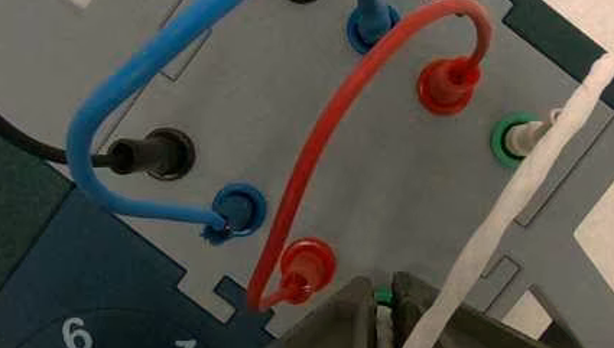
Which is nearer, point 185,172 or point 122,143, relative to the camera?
point 122,143

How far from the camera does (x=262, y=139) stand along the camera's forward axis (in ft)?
0.518

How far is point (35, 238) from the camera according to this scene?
0.165 m

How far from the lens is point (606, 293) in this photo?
15.2 centimetres

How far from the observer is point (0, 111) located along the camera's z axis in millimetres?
164

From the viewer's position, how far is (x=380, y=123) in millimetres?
155

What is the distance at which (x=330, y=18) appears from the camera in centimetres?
15.5

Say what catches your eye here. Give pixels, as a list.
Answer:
- white wire [520, 194]
- red plug [307, 264]

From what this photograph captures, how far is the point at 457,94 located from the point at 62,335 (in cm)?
12.0

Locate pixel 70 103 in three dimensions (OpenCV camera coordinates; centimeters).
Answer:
(-6.1, -1.8, 16.2)

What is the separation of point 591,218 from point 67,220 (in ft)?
0.620

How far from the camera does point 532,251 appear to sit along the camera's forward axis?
0.153 metres

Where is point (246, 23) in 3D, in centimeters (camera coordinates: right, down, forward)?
(-1.5, -3.8, 15.7)

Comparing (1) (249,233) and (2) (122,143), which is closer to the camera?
(2) (122,143)

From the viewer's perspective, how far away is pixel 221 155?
15.9 centimetres

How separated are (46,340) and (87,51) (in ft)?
0.253

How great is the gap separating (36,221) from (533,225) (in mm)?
129
